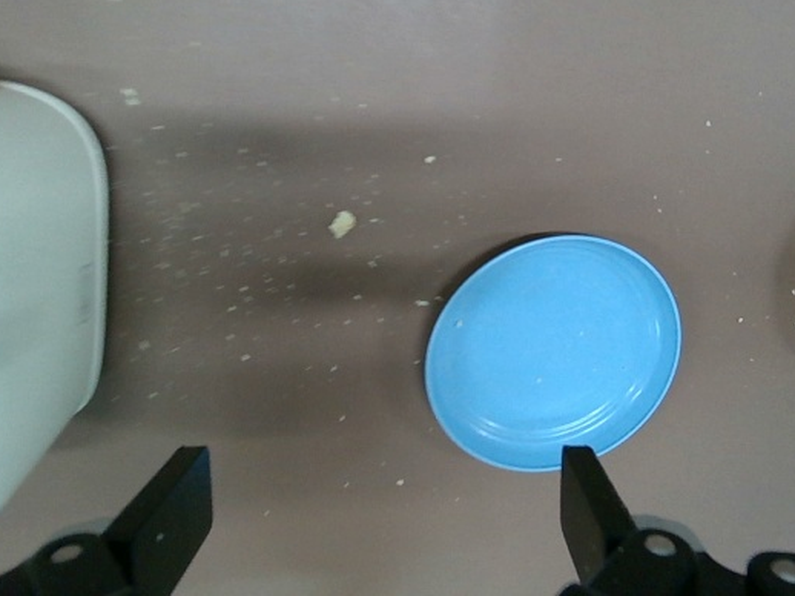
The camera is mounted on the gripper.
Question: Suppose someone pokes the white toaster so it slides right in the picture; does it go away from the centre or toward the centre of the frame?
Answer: toward the centre

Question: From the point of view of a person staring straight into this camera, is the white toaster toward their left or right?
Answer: right

